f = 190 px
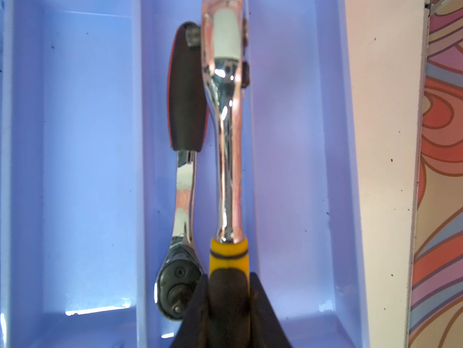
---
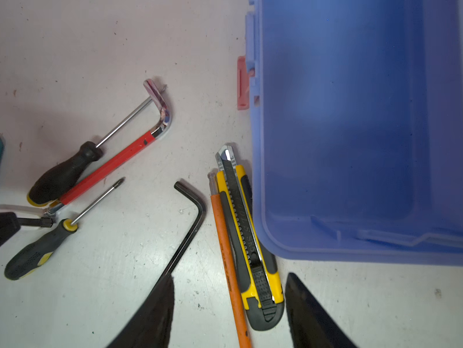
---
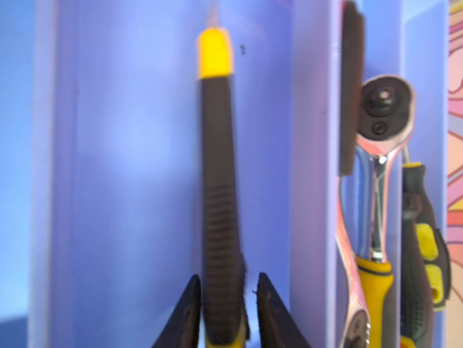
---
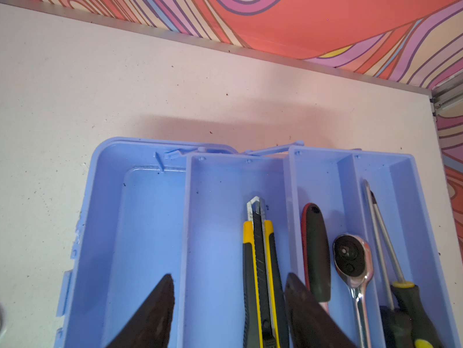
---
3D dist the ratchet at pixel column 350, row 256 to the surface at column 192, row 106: 26.6 centimeters.
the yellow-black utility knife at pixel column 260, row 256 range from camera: 17.8 centimeters.
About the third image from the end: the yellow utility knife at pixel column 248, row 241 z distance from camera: 18.6 centimeters.
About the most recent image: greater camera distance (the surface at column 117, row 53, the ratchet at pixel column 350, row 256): The surface at column 117, row 53.
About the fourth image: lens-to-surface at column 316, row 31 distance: 33.5 centimeters.
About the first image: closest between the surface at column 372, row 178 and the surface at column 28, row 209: The surface at column 28, row 209.
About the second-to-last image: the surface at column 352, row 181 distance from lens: 10.3 centimeters.
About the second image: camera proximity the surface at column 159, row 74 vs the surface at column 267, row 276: The surface at column 267, row 276.
